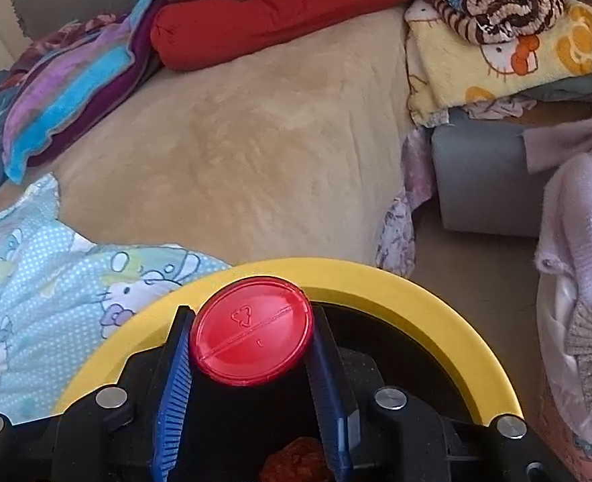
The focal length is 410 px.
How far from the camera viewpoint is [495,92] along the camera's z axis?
0.565 m

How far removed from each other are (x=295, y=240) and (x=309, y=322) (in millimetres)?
326

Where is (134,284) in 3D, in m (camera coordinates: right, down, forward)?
(-0.138, 0.039, 0.333)

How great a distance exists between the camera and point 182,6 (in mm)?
673

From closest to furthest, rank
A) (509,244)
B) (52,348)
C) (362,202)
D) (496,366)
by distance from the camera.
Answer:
(496,366) → (52,348) → (362,202) → (509,244)

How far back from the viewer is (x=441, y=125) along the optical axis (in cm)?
65.4

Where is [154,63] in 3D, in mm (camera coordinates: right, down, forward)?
(-315, -402, 831)

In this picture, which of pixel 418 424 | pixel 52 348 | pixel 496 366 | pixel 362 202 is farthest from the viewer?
pixel 362 202

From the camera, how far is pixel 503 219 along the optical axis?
2.222ft

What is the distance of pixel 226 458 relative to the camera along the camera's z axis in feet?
1.103

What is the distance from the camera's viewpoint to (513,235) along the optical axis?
0.692 meters

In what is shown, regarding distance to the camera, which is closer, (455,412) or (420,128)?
(455,412)

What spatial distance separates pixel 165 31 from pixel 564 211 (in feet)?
2.378

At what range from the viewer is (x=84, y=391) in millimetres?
230

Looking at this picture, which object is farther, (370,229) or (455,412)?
(370,229)

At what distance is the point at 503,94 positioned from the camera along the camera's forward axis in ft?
1.844

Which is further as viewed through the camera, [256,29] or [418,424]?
[256,29]

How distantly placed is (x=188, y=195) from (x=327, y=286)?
0.235 meters

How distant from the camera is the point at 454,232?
0.773 metres

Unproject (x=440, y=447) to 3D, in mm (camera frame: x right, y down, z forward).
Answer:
(28, 39, 67)

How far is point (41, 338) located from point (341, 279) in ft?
0.898

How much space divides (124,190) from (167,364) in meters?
0.436

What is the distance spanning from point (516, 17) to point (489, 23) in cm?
4.6
